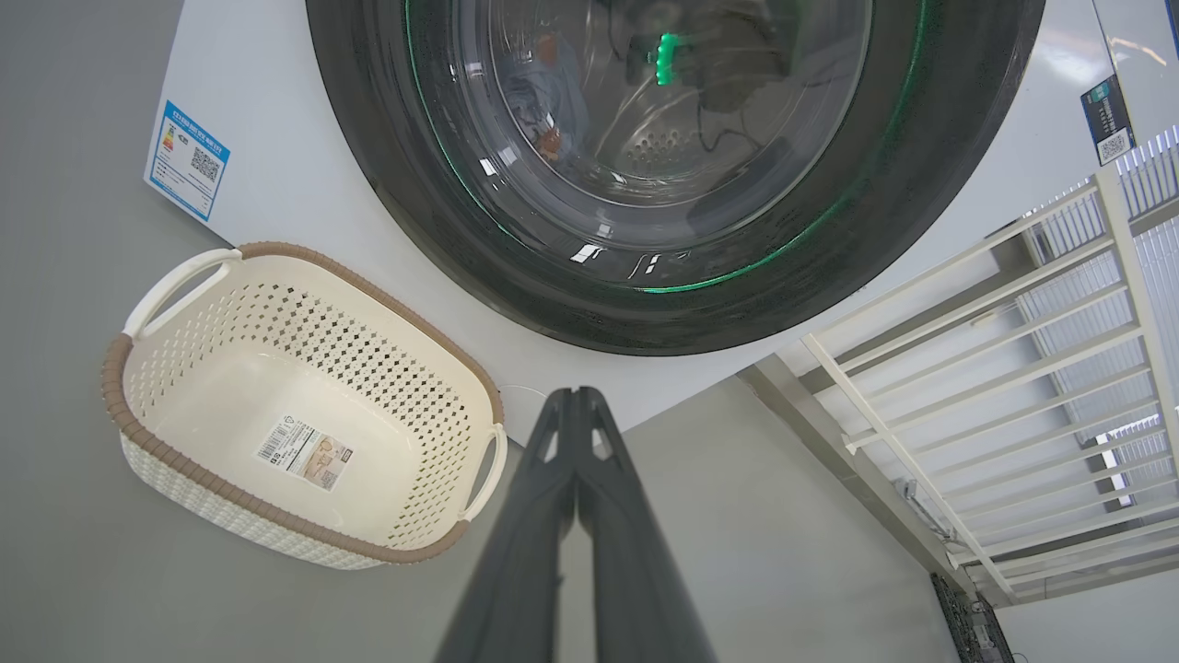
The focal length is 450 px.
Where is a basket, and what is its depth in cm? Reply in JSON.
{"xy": [368, 295], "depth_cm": 43.9}
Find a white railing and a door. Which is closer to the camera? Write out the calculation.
White railing: at (1046, 365), depth ~ 126.0 cm
Door: at (829, 231), depth ~ 33.1 cm
Compare the depths: 33.1 < 126.0
Closer: door
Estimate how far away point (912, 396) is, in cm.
150.1
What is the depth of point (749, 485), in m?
1.085
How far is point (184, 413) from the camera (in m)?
0.383
